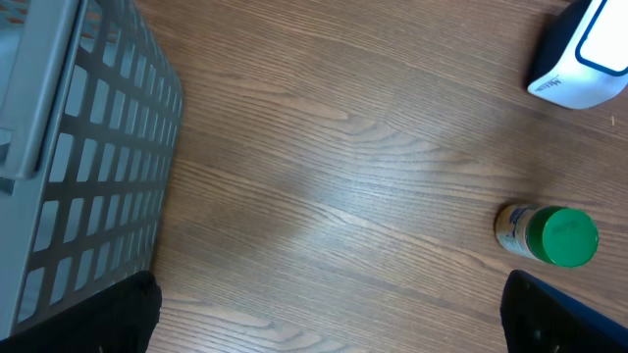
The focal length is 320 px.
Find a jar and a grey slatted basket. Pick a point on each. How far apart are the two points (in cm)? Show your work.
Jar: pixel (548, 233), depth ≈ 34.2 cm
Grey slatted basket: pixel (92, 93), depth ≈ 17.2 cm
Gap in the image plane ≈ 38.9 cm
Depth gap = 34.2 − 17.2 = 17.0 cm
Straight-line distance = √(gap in the image plane² + depth gap²) = √(38.9² + 17.0²) = 42.5 cm
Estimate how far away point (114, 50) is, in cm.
19.0
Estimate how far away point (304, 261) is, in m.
0.41
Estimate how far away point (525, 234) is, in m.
0.36
